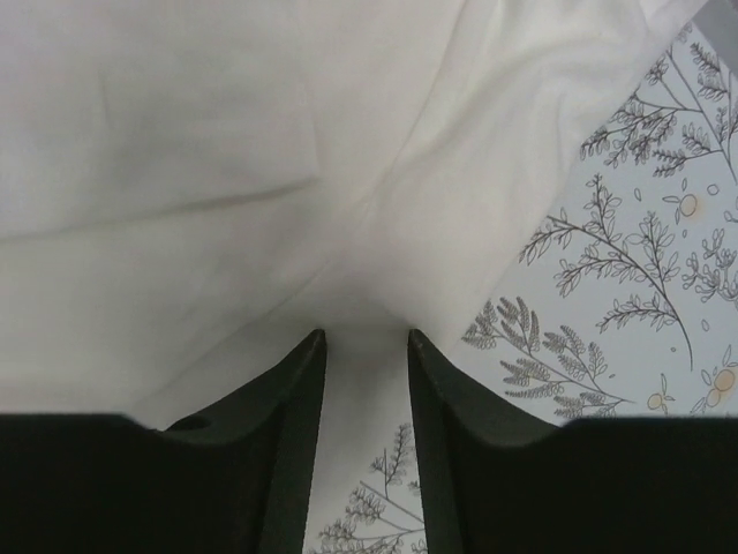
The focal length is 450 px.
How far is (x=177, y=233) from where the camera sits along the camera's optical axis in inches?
5.05

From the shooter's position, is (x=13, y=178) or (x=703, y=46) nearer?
(x=13, y=178)

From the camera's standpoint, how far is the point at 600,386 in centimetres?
19.7

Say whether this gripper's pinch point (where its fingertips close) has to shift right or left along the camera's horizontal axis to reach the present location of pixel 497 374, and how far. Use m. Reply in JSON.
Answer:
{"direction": "right", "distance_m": 0.052}

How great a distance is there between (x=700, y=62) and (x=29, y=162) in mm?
230

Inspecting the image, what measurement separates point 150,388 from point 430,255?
9.6 centimetres

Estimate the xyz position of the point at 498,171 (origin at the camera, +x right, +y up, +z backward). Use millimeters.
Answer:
(41, 35, -142)

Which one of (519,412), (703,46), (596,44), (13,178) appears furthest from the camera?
(703,46)

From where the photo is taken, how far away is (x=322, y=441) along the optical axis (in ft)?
0.54

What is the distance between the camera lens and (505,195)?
0.476 ft

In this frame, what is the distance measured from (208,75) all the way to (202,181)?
0.03m

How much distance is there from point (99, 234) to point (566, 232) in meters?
0.16

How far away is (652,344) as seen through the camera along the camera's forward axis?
200 mm

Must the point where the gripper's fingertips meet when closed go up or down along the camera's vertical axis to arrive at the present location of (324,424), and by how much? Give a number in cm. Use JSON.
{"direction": "down", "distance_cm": 3.1}

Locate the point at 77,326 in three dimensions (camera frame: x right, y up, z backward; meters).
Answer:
(-0.083, -0.012, -0.127)

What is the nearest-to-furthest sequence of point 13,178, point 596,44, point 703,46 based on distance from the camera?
point 13,178 → point 596,44 → point 703,46

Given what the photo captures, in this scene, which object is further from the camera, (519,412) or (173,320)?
(173,320)

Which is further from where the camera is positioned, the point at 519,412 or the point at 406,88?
the point at 406,88

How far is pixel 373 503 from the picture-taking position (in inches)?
7.00

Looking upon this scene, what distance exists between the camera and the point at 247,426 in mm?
72

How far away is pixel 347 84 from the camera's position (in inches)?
5.04

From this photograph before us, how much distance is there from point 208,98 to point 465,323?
0.11 metres

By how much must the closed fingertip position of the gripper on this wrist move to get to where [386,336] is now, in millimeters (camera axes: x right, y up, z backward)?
(7, 1, -2)

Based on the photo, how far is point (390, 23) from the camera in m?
0.13

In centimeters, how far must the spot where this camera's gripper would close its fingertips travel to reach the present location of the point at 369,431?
4.1

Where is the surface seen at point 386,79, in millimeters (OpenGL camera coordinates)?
(5, 58, -130)

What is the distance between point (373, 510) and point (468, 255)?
4.26 inches
